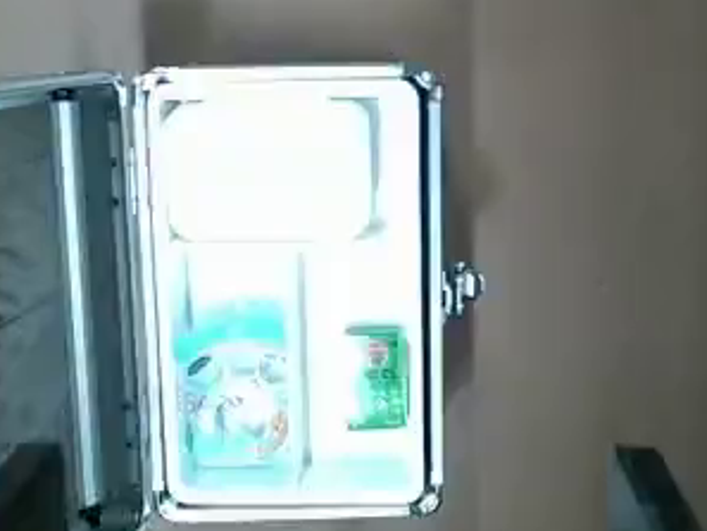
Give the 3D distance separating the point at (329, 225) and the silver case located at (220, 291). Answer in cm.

7.6

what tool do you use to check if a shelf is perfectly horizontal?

a spirit level

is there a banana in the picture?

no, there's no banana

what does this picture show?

an open silver-edged case with a bright white interior split into compartments, holding a teal and white packet and a small green item, on a brownish surface.

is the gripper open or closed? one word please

open

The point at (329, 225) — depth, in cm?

52.2

